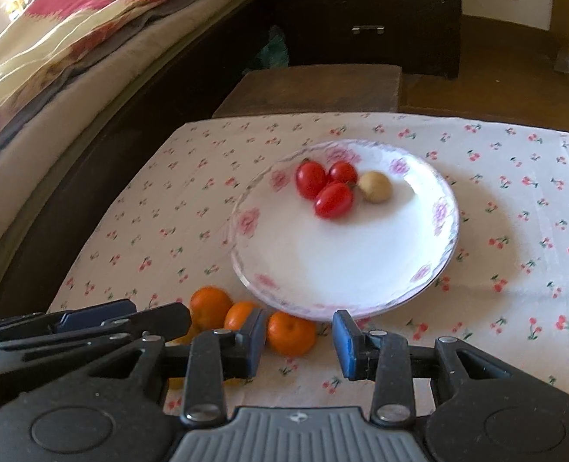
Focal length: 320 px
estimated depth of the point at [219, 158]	39.1 centimeters
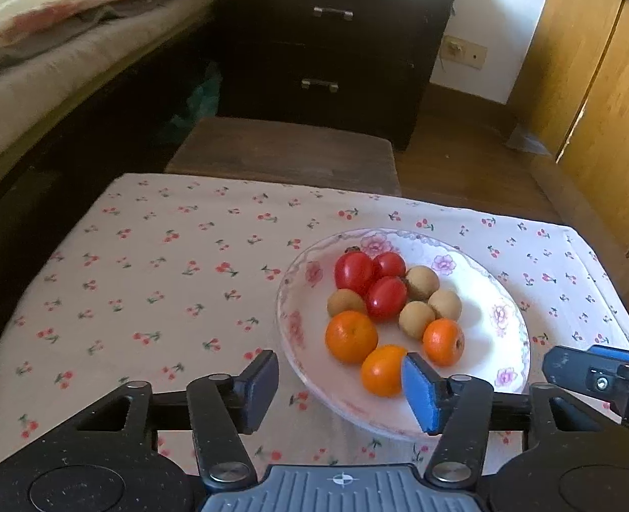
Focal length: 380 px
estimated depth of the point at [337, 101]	91.6 centimeters
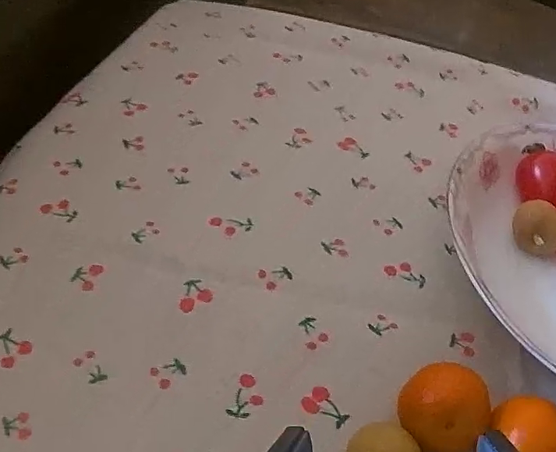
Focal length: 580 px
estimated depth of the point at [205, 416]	20.0 centimeters
